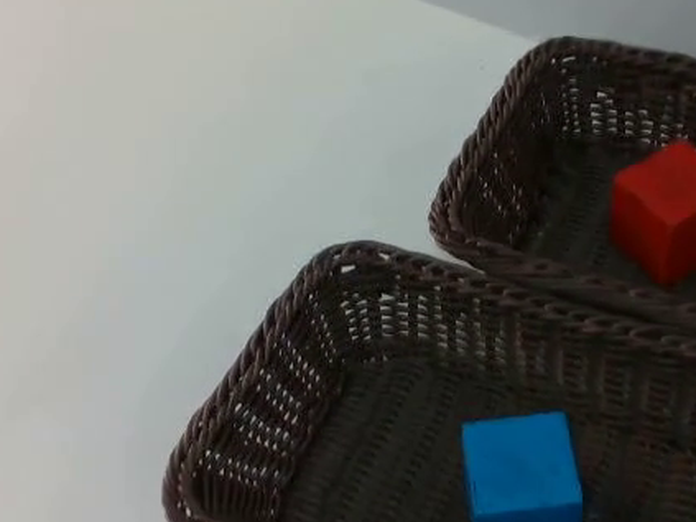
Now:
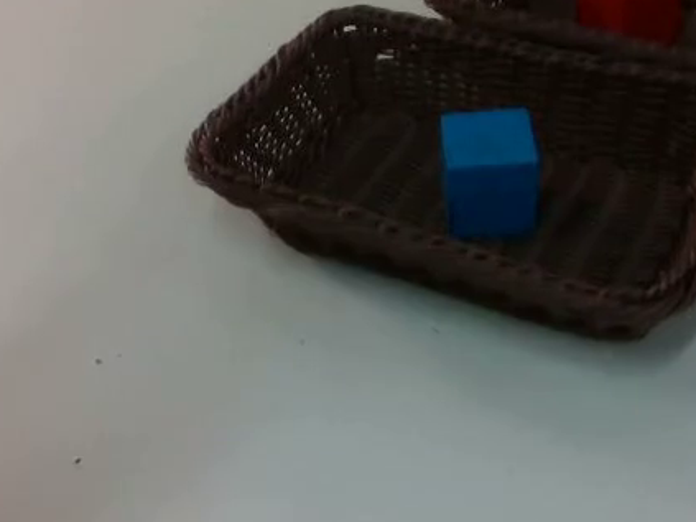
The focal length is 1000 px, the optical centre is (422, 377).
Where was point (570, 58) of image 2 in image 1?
[610, 326]
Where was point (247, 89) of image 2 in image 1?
[232, 380]
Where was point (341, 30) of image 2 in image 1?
[338, 272]
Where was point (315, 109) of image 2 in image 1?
[311, 372]
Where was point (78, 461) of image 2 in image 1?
out of view
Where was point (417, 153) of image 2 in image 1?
[433, 422]
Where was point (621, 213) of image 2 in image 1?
[678, 518]
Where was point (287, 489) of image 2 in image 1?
out of view
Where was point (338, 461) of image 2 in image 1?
out of view
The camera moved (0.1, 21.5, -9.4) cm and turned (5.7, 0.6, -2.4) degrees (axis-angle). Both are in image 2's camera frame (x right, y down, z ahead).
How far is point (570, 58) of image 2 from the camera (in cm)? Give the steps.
Same point in image 1: (610, 326)
Lens distortion: small
With the camera's turn undone = (610, 326) rotated by (-5.7, -0.6, 2.4) degrees = (599, 433)
Disparity in y = 433 - 58 = 375 px
Pixels from centre = 433 - 377 = 56 px
Depth = (focal length · move down - pixels from centre · move ahead) / disparity = (1000 · 21.5 - 56 · (-9.4)) / 375 = (21500 - (-526.4)) / 375 = 22026.4 / 375 = 58.7 cm
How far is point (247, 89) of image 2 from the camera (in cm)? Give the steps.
Same point in image 1: (232, 380)
Lens distortion: small
With the camera's turn undone = (232, 380) rotated by (-5.7, -0.6, 2.4) degrees = (218, 472)
Disparity in y = 472 - 89 = 383 px
Pixels from centre = 472 - 377 = 95 px
Depth = (focal length · move down - pixels from centre · move ahead) / disparity = (1000 · 21.5 - 95 · (-9.4)) / 383 = (21500 - (-893)) / 383 = 22393 / 383 = 58.5 cm
